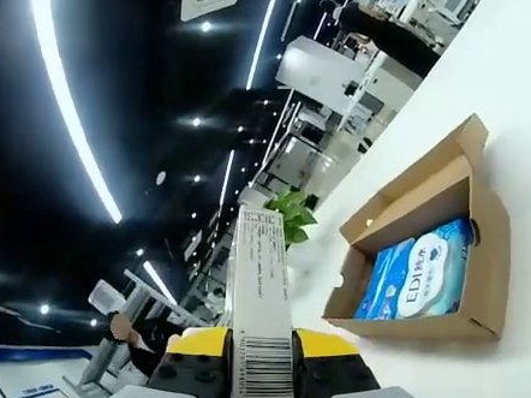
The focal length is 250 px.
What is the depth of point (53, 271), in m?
2.328
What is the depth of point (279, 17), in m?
3.711
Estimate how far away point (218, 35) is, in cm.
261.3
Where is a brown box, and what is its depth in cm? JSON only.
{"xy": [442, 188], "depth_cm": 24.4}
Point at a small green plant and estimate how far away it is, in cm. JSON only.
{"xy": [290, 202], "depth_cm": 96.5}
